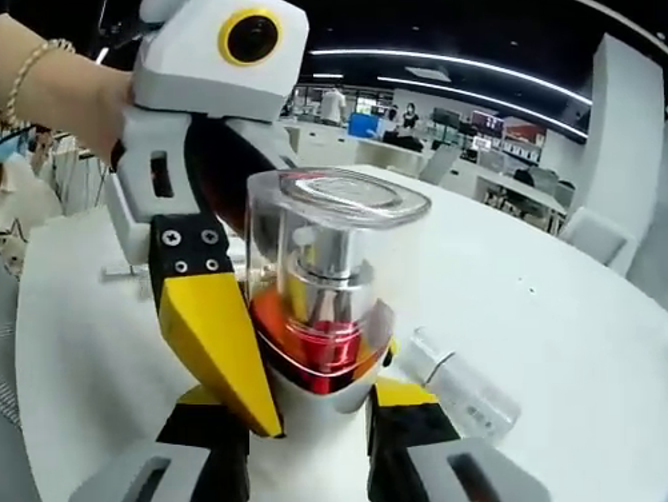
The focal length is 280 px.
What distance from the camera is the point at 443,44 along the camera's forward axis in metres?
3.440

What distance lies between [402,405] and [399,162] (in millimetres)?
3050

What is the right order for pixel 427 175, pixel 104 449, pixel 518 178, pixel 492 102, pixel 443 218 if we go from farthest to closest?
pixel 492 102 > pixel 518 178 > pixel 427 175 > pixel 443 218 > pixel 104 449

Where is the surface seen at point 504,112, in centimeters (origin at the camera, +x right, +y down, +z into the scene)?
(395.1, -311.9, 499.8)

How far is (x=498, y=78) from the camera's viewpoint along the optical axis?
3990mm

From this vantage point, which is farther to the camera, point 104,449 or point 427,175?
point 427,175

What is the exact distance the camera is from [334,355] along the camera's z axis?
0.230ft

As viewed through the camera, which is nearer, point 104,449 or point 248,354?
point 248,354

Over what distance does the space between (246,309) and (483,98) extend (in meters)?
6.811

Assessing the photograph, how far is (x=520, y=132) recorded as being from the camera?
4942 mm

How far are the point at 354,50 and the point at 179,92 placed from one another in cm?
601.0

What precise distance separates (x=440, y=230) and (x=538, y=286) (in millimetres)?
236

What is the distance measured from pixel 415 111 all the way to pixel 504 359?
20.472 feet

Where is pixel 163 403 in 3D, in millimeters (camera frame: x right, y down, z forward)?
(-120, 110, 153)

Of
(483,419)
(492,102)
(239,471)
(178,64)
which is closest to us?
(239,471)

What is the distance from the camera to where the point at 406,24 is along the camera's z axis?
10.305ft

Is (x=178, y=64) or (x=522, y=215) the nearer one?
(x=178, y=64)

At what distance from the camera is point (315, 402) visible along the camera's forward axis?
7.4 cm

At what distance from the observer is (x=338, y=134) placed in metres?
2.748

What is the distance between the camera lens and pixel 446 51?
363.8 cm

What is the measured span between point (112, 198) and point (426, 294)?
0.335 metres

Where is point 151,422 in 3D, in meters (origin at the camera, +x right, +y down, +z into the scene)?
(-0.122, 0.118, 0.135)

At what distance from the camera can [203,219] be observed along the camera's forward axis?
0.081 metres
